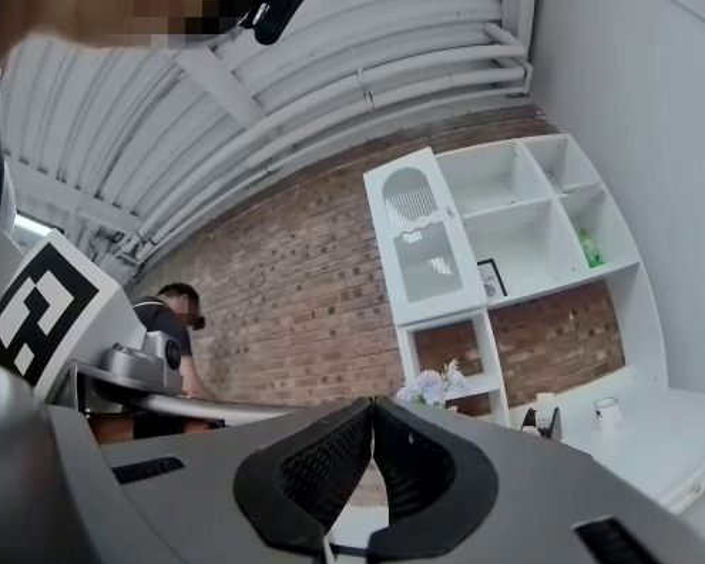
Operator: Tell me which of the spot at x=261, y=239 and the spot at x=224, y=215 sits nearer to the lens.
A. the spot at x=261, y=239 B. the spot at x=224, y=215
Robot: A. the spot at x=261, y=239
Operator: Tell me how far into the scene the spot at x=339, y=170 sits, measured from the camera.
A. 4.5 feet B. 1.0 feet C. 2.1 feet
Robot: A. 4.5 feet
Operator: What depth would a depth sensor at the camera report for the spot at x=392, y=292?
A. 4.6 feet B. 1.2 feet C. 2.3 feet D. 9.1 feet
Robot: C. 2.3 feet
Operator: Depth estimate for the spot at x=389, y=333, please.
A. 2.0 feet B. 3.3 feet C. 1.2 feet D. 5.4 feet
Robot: B. 3.3 feet
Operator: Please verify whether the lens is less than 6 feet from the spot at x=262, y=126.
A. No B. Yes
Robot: B. Yes
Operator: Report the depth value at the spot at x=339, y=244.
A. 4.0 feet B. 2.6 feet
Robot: A. 4.0 feet
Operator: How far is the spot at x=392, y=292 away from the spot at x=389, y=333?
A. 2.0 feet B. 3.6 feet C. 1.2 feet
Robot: C. 1.2 feet
